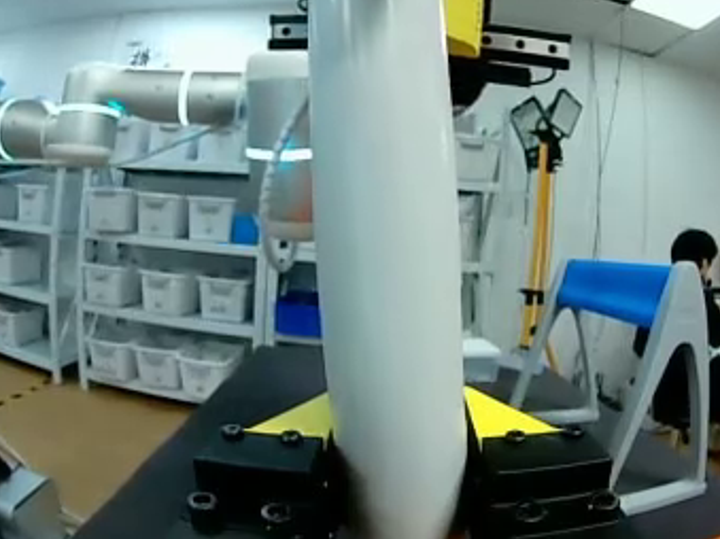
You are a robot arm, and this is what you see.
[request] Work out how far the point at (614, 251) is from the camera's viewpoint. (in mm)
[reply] 2749
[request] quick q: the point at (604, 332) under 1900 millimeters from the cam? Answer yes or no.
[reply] No.
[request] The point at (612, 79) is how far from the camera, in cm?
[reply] 267.1
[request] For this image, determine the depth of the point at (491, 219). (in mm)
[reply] 2591
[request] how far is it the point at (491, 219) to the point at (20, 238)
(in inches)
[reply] 134.0
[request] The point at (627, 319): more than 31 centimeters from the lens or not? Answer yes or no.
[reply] Yes.
